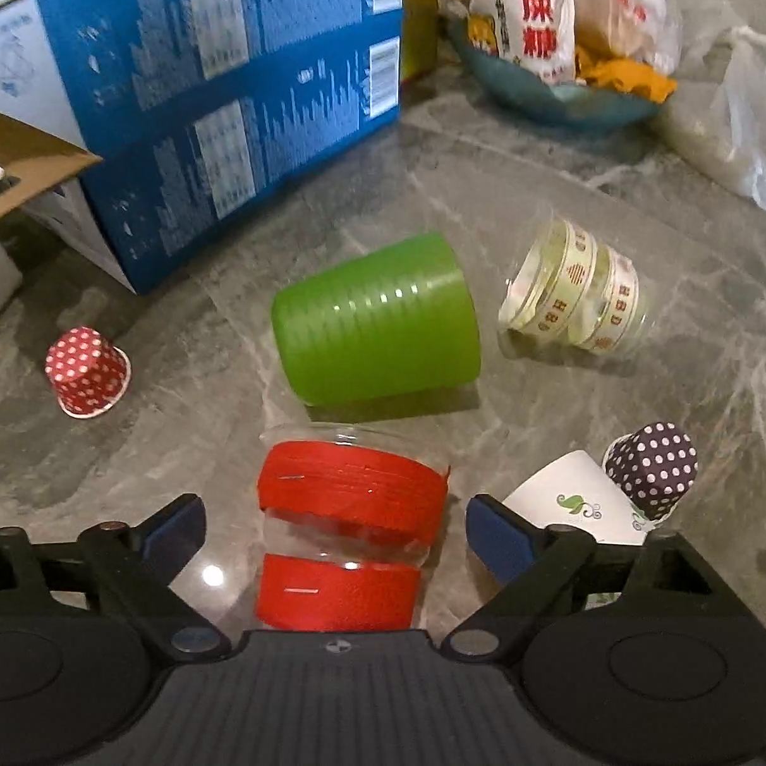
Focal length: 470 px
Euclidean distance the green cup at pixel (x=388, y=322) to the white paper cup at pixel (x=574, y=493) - 3.8 inches
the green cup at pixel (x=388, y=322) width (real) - 3.2 inches
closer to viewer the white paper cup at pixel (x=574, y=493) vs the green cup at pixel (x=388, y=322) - the white paper cup
